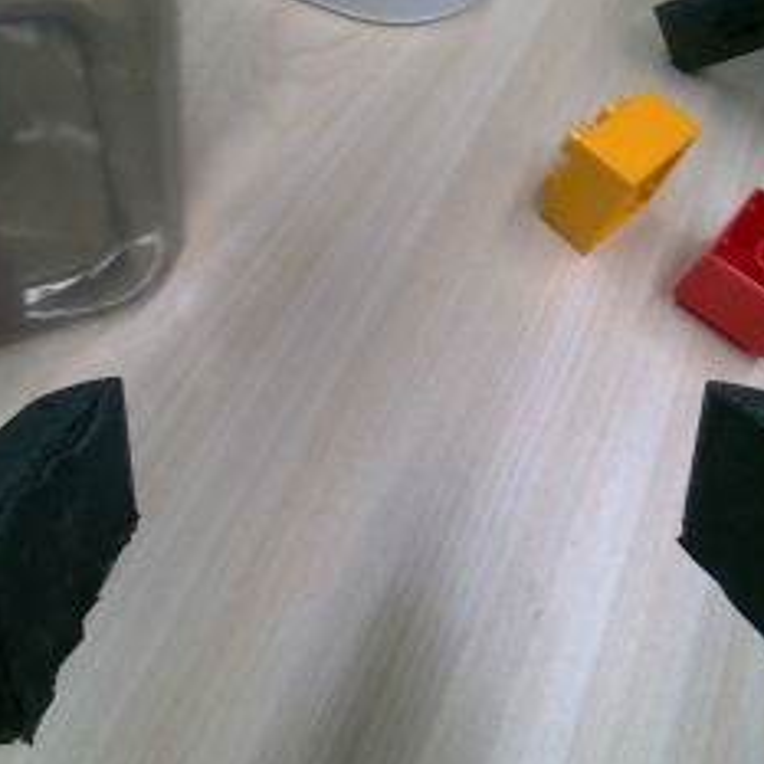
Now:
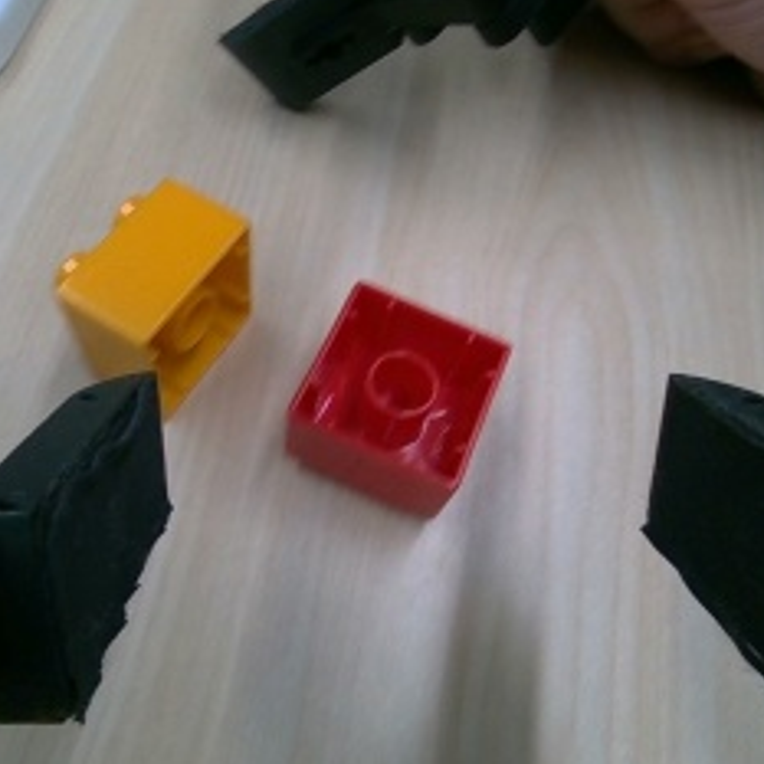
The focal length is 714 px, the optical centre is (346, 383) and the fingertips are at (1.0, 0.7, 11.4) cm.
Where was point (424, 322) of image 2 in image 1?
out of view
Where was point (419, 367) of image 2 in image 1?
out of view
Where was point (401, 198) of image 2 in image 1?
[759, 152]
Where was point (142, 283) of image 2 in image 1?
[635, 148]
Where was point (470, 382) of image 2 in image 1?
out of view
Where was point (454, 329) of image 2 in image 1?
out of view
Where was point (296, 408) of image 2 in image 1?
[712, 253]
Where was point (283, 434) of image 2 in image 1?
[662, 282]
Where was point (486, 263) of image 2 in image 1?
out of view
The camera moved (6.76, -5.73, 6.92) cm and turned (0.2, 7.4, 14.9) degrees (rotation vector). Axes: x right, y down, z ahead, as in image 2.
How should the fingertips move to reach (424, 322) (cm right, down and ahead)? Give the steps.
Same point in image 1: out of view, so can't triangulate
Depth by eye ≈ 13.5 cm
Right of the camera = (x − centre x) × depth / focal length = (424 − 346) × 13.5 / 714 = 1.5 cm
Down from the camera = (y − centre y) × depth / focal length = (322 − 383) × 13.5 / 714 = -1.2 cm
From the fingertips = (right, down, depth) − fingertips = (1.5, -1.2, 13.5) − (1.0, 0.7, 11.4) = (0.5, -1.9, 2.1) cm
Is that point where the fingertips would close? no
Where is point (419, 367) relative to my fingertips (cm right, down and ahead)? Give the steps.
Same point in image 1: out of view, so can't triangulate
Depth by eye ≈ 13.2 cm
Right of the camera = (x − centre x) × depth / focal length = (419 − 346) × 13.2 / 714 = 1.3 cm
Down from the camera = (y − centre y) × depth / focal length = (367 − 383) × 13.2 / 714 = -0.3 cm
From the fingertips = (right, down, depth) − fingertips = (1.3, -0.3, 13.2) − (1.0, 0.7, 11.4) = (0.3, -1.0, 1.8) cm
Is that point where the fingertips would close? no
